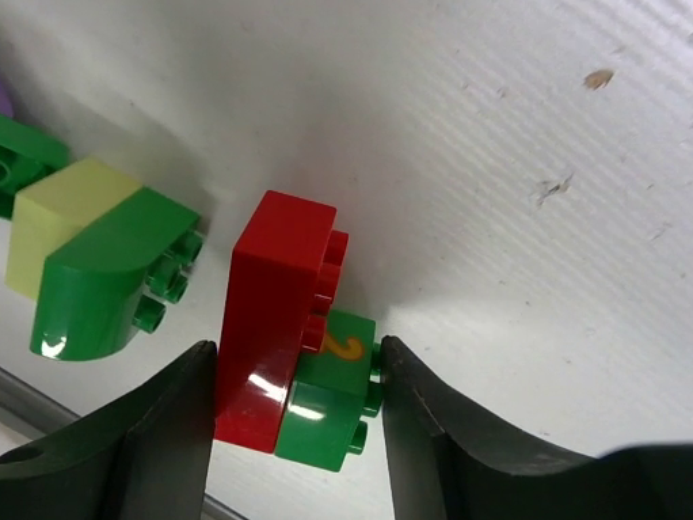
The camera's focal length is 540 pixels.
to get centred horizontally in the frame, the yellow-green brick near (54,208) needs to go right.
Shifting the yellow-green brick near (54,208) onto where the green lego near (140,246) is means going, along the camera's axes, 0.021 metres to the right, 0.009 metres down and 0.003 metres forward.
